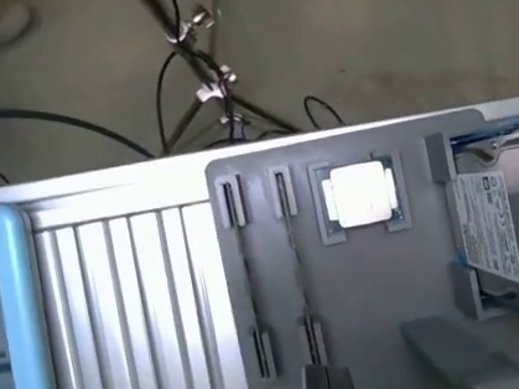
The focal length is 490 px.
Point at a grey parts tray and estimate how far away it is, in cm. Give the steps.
Location: (367, 280)
Endpoints: (231, 297), (453, 255)
Apparent size = √((453 − 231)² + (297 − 255)²) = 226 px
Actual size ≈ 16.5 cm
Distance = focal length × actual size ÷ apparent size = 490 × 16.5 ÷ 226 = 35.8 cm
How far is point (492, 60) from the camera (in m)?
1.223
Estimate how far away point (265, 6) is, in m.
1.215
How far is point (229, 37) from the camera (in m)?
1.210
